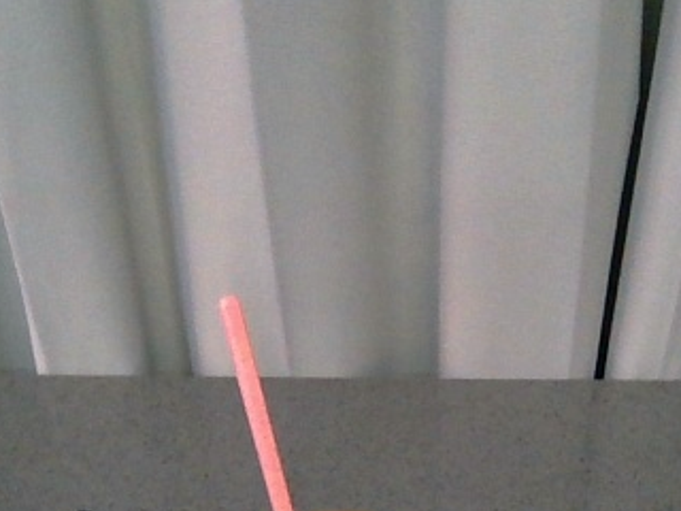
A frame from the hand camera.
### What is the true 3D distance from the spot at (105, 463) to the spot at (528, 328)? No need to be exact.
32 cm

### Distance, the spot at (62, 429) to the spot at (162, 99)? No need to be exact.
24 cm

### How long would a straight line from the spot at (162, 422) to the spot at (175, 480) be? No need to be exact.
7 cm

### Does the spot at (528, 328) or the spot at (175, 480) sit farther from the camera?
the spot at (528, 328)

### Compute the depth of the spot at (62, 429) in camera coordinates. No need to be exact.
59 cm

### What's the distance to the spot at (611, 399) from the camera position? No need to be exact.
61 cm

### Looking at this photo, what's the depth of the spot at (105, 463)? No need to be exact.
56 cm

